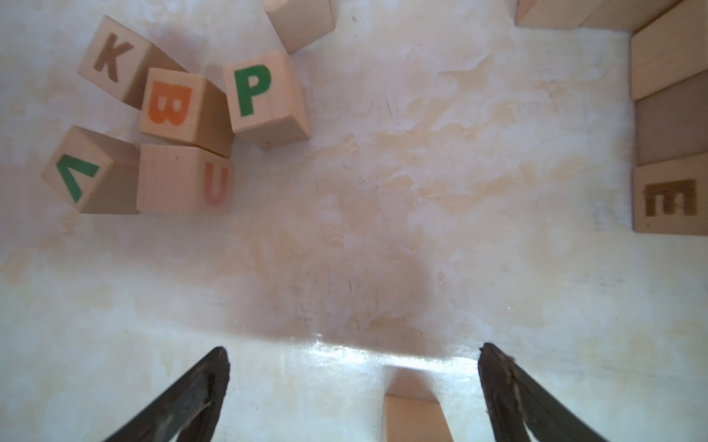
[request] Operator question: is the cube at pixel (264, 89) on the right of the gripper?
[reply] no
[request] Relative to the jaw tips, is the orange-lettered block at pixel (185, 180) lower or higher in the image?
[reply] higher
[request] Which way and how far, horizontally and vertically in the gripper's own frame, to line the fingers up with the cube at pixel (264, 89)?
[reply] left 3.8 cm / up 8.6 cm
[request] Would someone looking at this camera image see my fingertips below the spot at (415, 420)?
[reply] no
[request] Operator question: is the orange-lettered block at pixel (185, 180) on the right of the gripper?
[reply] no
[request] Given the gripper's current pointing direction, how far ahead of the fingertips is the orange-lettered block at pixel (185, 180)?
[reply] about 4.5 cm
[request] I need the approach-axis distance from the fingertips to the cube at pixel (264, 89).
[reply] about 5.9 cm
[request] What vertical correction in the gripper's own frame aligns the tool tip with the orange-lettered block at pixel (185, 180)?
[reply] up 5.1 cm
